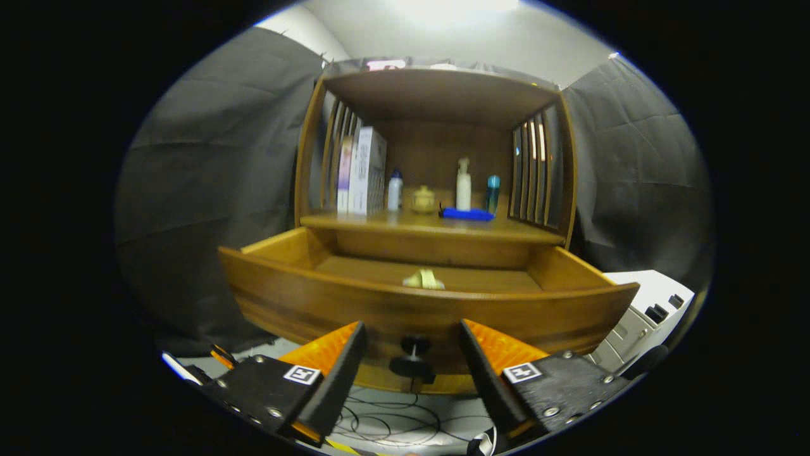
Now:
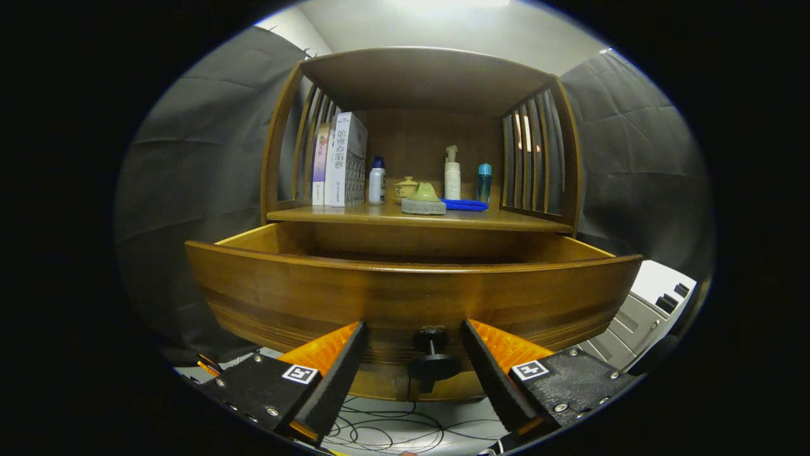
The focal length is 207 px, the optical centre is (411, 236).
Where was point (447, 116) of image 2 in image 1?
[461, 129]
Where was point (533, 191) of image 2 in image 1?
[536, 203]
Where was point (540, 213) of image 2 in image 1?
[541, 225]
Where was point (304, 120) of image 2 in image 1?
[330, 133]
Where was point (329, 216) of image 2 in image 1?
[352, 225]
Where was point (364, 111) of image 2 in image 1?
[383, 122]
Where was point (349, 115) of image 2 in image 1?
[370, 130]
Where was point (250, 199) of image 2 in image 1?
[275, 200]
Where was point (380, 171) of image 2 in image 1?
[398, 181]
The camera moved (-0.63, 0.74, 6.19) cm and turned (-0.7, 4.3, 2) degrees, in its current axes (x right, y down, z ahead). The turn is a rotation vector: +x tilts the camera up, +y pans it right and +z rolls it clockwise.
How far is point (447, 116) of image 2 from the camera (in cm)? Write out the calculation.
In image 1: (461, 129)
Lens distortion: too large to triangulate
Depth: about 56.3 cm
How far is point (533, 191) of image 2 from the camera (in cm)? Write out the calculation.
In image 1: (536, 203)
Lens distortion: too large to triangulate
Depth: about 42.2 cm
